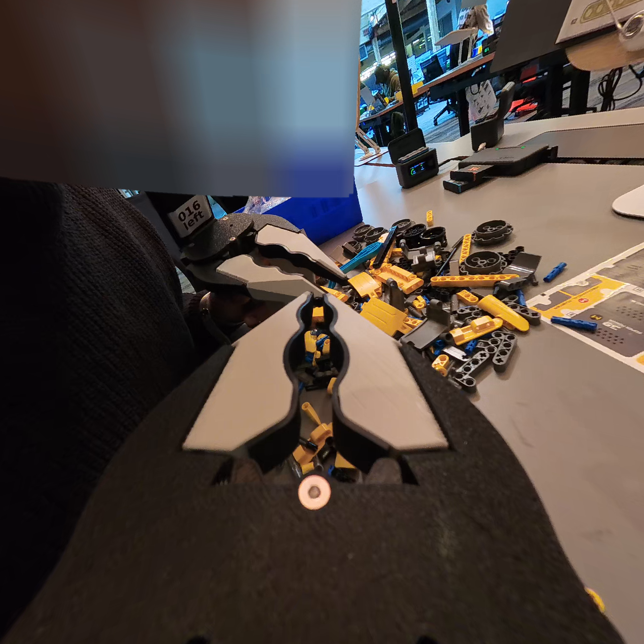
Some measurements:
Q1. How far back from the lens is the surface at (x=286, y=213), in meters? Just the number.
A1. 0.478

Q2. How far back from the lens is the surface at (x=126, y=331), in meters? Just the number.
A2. 0.203

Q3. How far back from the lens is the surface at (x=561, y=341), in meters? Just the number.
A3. 0.185

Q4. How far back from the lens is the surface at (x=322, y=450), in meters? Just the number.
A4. 0.188

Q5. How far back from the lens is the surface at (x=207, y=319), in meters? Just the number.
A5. 0.321

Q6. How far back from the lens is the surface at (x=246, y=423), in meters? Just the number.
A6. 0.070

